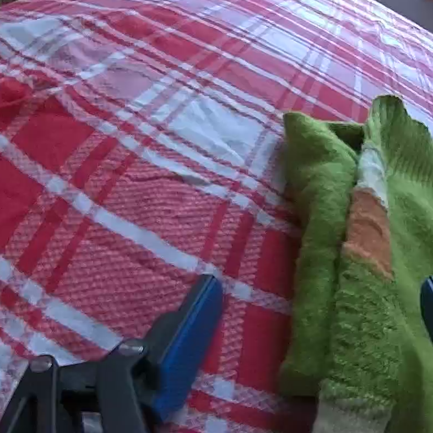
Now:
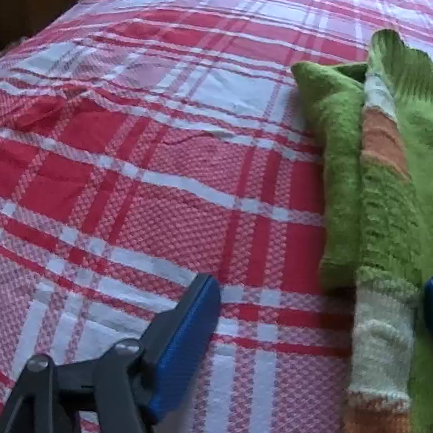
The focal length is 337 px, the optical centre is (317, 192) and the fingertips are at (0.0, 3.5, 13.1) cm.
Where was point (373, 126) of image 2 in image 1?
[361, 213]
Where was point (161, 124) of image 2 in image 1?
[129, 151]
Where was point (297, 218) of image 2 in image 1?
[260, 300]
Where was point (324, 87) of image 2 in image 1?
[315, 151]
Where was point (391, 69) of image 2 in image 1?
[388, 140]
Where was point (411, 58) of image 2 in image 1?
[410, 130]
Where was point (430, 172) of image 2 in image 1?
[413, 269]
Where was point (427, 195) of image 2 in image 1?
[408, 293]
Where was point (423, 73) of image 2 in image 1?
[419, 150]
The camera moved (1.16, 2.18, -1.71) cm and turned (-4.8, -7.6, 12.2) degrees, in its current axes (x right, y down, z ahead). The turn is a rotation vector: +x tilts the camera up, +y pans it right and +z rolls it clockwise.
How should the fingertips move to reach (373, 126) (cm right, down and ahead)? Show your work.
Same point in image 1: (361, 213)
Lens distortion: small
Corrected for the turn = (361, 213) rotated by (4.8, 7.6, -12.2) degrees = (408, 170)
Parallax in y = 170 - 126 = 44 px
Pixels from centre = 170 - 192 = -22 px
Depth = (focal length * move down - pixels from centre * move ahead) / parallax = (337 * 2.18 - (-22) * (-1.71)) / 44 = (734.66 - 37.62) / 44 = 697.04 / 44 = 15.8 cm
Right of the camera = (x - centre x) * depth / focal length = (373 - 317) * 15.8 / 337 = 2.6 cm
Down from the camera = (y - centre y) * depth / focal length = (126 - 192) * 15.8 / 337 = -3.1 cm
Offset = (right, down, depth) - fingertips = (2.6, -3.1, 15.8) - (0.0, 3.5, 13.1) = (2.6, -6.6, 2.7) cm
Between the fingers? no
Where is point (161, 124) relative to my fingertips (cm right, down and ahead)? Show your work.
Same point in image 1: (129, 151)
Lens distortion: too large to triangulate
Depth by eye: about 15.8 cm
Right of the camera: about -8.0 cm
Down from the camera: about -3.5 cm
Offset = (right, down, depth) - fingertips = (-8.0, -3.5, 15.8) - (0.0, 3.5, 13.1) = (-8.0, -7.0, 2.7) cm
Between the fingers? no
